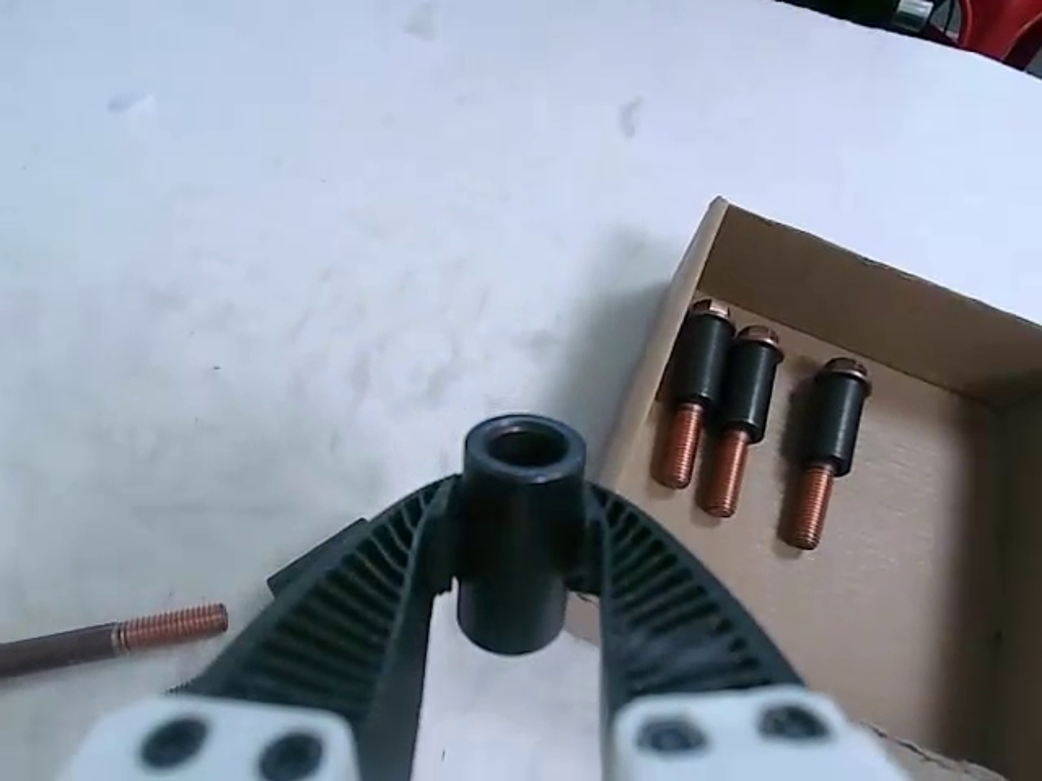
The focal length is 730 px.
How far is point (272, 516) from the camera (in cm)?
23.6
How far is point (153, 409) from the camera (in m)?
0.248
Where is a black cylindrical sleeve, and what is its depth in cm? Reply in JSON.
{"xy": [518, 578], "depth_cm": 12.3}
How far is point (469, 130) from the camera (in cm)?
33.0
